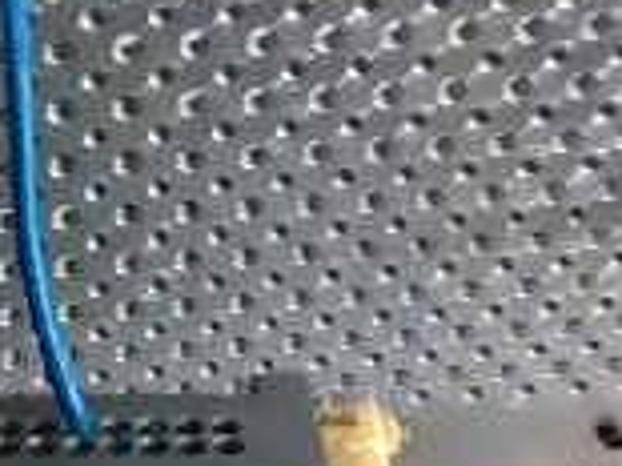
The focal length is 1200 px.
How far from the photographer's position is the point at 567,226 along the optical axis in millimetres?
434

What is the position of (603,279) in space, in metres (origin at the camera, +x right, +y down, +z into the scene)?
(0.101, 0.017, 0.451)

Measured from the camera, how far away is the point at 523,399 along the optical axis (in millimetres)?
477

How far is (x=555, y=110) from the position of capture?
15.90 inches

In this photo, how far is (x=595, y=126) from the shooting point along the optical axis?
412 millimetres

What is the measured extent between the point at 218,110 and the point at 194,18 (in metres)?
0.033

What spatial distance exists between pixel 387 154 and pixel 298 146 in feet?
0.100

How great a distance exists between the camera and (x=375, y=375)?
45.5 cm

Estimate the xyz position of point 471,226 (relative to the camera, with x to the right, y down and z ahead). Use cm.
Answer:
(5.3, -0.2, 42.5)

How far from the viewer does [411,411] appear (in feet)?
1.544

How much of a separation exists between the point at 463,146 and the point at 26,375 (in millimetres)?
167

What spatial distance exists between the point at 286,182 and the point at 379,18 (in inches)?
2.44

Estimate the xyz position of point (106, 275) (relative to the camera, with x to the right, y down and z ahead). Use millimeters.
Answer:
(-68, 14, 398)

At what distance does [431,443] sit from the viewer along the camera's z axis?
0.483m

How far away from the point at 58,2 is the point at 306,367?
0.173 meters

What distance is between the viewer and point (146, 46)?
0.352 metres

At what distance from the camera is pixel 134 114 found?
1.200ft

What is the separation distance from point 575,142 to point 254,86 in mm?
112
